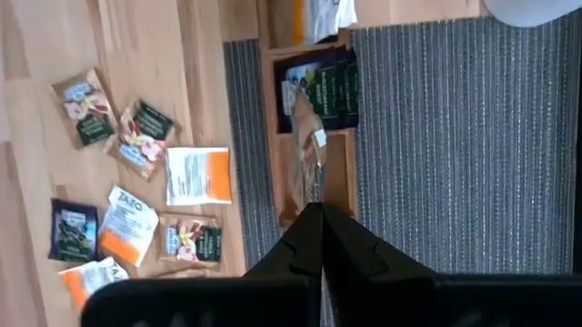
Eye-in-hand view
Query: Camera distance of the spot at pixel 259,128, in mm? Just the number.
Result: 322
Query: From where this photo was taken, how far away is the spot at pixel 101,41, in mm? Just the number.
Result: 321
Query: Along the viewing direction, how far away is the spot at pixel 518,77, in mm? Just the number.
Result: 296
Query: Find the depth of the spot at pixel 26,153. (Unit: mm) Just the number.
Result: 343
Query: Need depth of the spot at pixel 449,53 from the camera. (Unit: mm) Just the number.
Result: 299
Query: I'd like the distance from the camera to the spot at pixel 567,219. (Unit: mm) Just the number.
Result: 309
